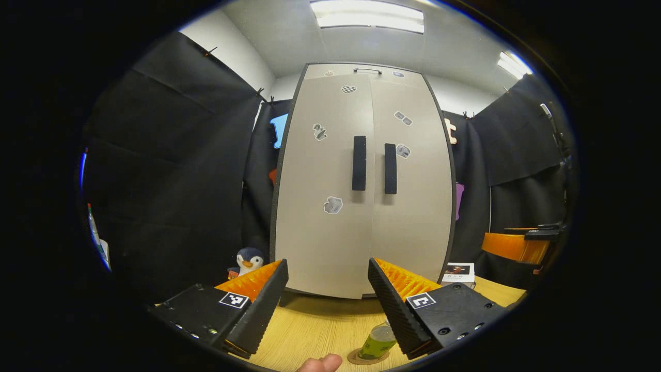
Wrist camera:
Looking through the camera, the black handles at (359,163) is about 373 millimetres away.
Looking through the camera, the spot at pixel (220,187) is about 877 millimetres away.
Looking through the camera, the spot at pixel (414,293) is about 81 millimetres away.
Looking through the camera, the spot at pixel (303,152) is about 434 millimetres away.
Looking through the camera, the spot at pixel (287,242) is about 393 millimetres away.
